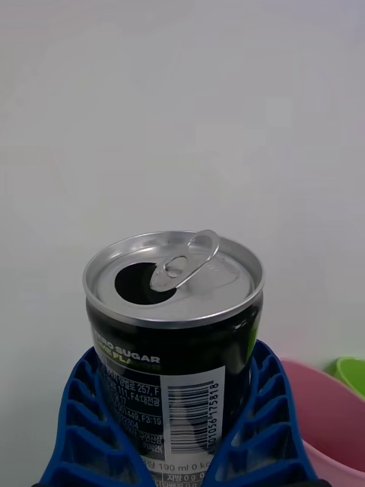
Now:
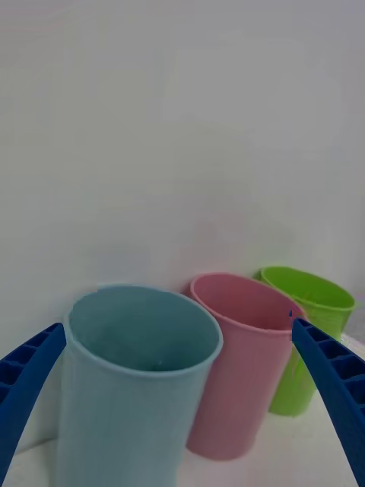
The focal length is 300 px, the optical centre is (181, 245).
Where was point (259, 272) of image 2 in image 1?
[334, 363]
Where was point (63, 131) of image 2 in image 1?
[141, 190]
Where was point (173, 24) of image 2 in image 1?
[281, 83]
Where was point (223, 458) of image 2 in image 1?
out of view
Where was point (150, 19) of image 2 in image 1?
[256, 76]
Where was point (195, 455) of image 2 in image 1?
out of view
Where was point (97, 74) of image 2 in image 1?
[188, 132]
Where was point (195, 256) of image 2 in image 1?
[263, 337]
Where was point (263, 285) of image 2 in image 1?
[343, 386]
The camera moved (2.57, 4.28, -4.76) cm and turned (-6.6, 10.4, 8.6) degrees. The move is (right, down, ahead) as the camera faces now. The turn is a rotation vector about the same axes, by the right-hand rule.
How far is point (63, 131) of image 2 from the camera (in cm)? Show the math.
Match in image 1: (141, 190)
Lens distortion: small
Without the rotation = (141, 190) rotated by (6.6, -10.4, -8.6) degrees = (70, 161)
Shift in y = 161 - 131 = 30 px
Pixels from centre = 161 - 245 = -84 px
Depth = (focal length * move down - pixels from centre * move ahead) / shift = (300 * 4.28 - (-84) * (-4.76)) / 30 = (1284 - 399.84) / 30 = 884.16 / 30 = 29.5 cm
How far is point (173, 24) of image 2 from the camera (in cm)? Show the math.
Match in image 1: (281, 83)
Lens distortion: small
Without the rotation = (281, 83) rotated by (6.6, -10.4, -8.6) degrees = (200, 33)
Shift in x = 200 - 173 = 27 px
Pixels from centre = 200 - 181 = 19 px
Depth = (focal length * move right - pixels from centre * move ahead) / shift = (300 * 2.57 - 19 * (-4.76)) / 27 = (771 - (-90.44)) / 27 = 861.44 / 27 = 31.9 cm
